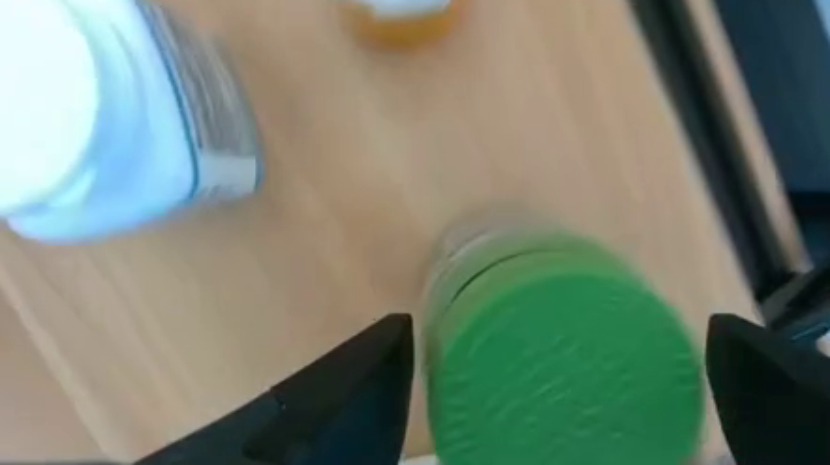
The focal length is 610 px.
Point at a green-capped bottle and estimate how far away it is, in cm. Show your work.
Location: (556, 375)
Endpoints: (427, 381), (705, 381)
Span in the image = 705 - 427 = 278 px
Real span ≈ 4.3 cm
Depth = focal length × real span / span in the image = 610 × 4.3 / 278 = 9.4 cm
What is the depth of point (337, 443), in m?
0.07
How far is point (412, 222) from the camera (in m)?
0.18
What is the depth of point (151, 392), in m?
0.18
